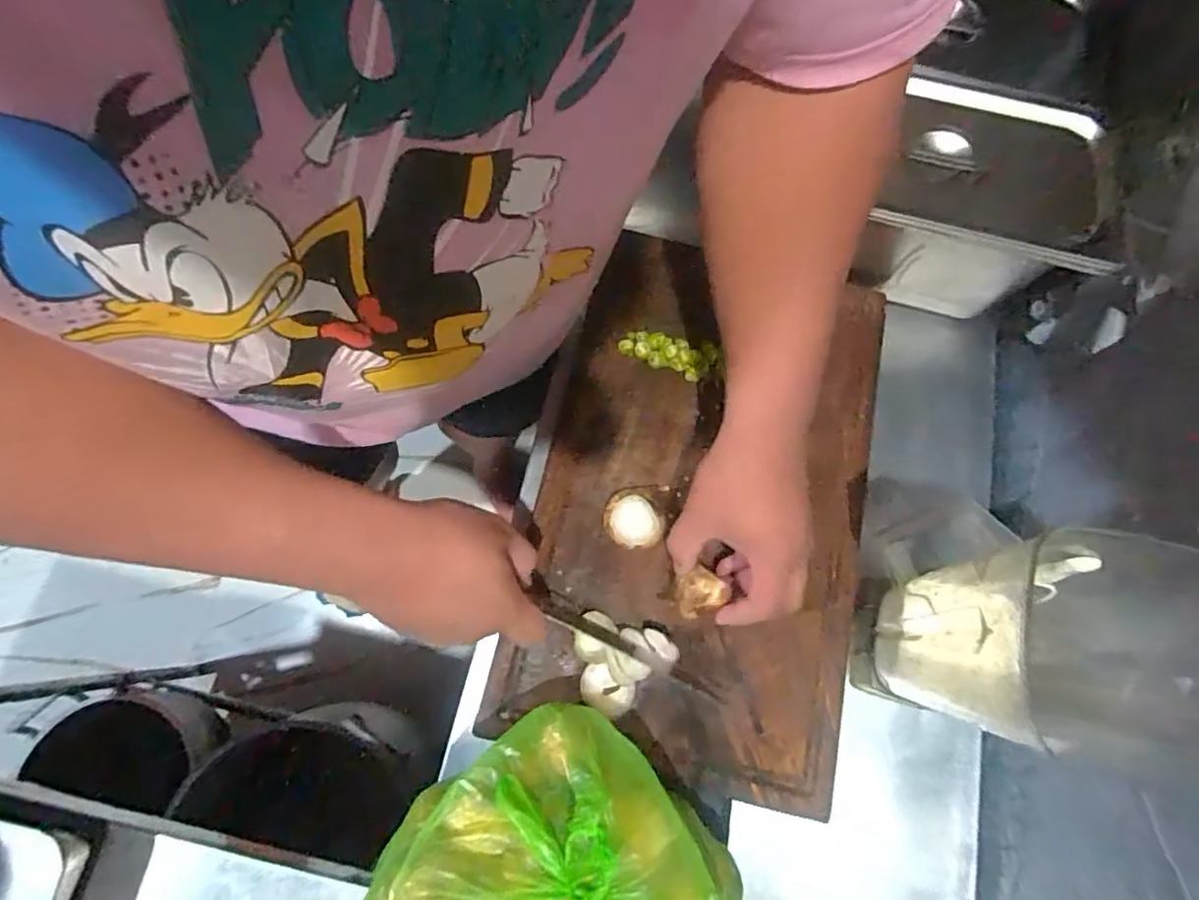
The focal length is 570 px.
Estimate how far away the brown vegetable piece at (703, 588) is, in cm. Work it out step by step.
Endpoints: (678, 609), (731, 584)
Physical size ≈ 4.8 cm
Size in pixels = sqrt((731 - 678)^2 + (609 - 584)^2) = 59 px
Distance = focal length * physical size / size in pixels = 570 * 4.8 / 59 = 46.4 cm
